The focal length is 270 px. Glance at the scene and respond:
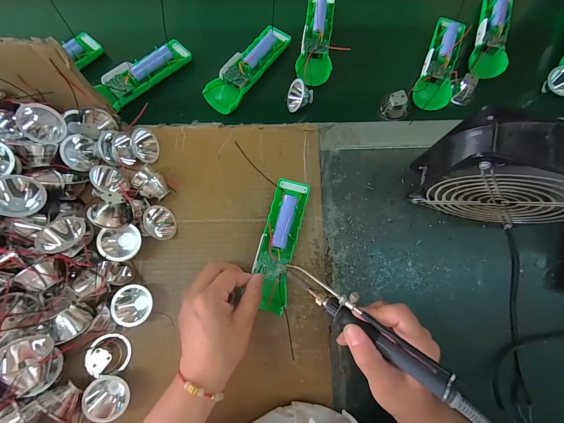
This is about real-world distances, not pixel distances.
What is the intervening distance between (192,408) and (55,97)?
0.356 m

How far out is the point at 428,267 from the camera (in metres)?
0.342

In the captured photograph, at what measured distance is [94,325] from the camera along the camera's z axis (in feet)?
0.918

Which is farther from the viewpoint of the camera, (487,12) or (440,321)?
(487,12)

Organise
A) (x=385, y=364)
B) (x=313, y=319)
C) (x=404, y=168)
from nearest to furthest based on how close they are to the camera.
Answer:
(x=385, y=364)
(x=313, y=319)
(x=404, y=168)

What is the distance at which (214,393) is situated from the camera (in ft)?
0.753

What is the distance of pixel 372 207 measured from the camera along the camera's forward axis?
1.170 ft

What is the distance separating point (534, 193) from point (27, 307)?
0.507 m

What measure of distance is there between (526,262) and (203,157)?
0.437 metres

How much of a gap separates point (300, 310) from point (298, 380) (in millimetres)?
76

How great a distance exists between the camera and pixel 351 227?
13.89 inches

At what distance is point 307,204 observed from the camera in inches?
13.76

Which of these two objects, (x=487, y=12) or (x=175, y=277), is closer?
(x=175, y=277)

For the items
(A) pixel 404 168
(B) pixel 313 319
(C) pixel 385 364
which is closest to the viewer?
(C) pixel 385 364

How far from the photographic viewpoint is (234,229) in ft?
1.159

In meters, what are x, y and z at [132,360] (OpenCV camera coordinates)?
(-0.173, 0.172, 0.308)

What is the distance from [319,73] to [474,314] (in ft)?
1.242

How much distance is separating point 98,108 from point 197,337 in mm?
296

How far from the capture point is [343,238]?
13.80 inches

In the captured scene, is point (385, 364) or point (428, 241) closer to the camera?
point (385, 364)

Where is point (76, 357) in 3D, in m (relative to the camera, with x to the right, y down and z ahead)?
(-0.229, 0.163, 0.297)

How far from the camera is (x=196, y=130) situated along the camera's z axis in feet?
1.203

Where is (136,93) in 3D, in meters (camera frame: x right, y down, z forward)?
(-0.202, -0.164, 0.370)
